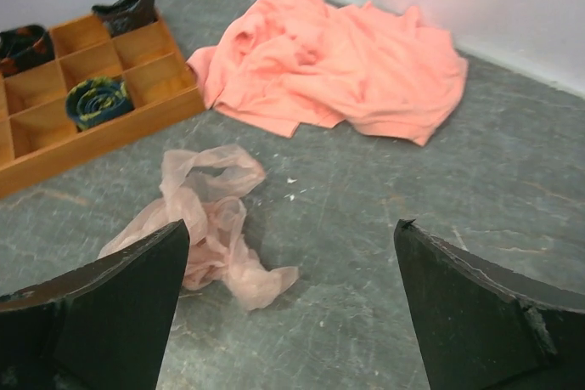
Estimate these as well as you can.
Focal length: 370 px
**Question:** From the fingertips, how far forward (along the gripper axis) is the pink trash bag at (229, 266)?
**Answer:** 89 mm

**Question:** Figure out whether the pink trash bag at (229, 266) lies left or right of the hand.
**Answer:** Left

